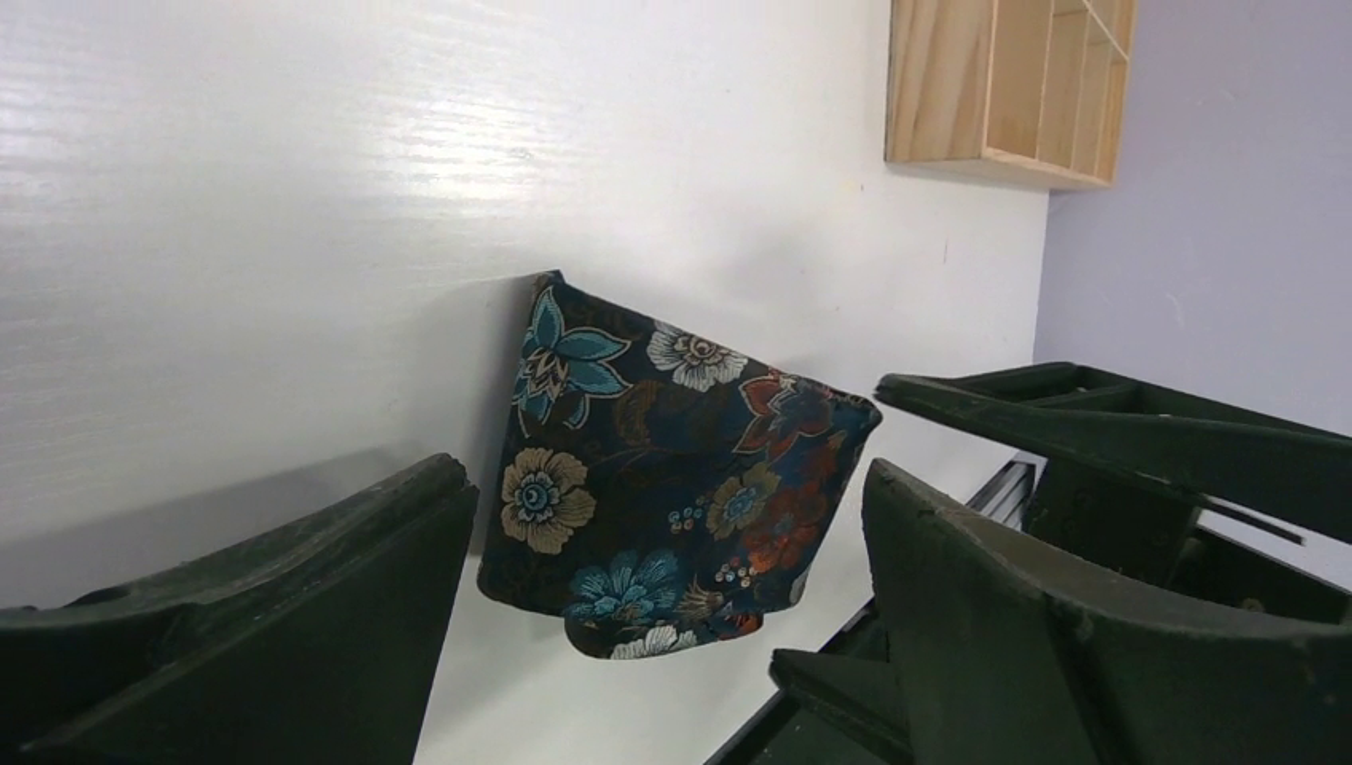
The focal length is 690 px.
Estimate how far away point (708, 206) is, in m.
0.246
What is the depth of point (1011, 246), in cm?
58.6
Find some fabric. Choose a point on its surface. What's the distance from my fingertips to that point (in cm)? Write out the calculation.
Where the fingertips would meet: pixel (663, 467), depth ≈ 14.9 cm
Fabric: pixel (683, 450), depth ≈ 16.7 cm
Ahead = object depth - fingertip depth = 16.7 - 14.9 = 1.8 cm
Right of the fingertips ≈ 0.4 cm
Down from the fingertips ≈ -0.2 cm
Straight-line distance = √(ahead² + right² + down²) = √(1.8² + 0.4² + (-0.2)²) = 1.9 cm
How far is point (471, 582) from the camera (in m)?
0.185
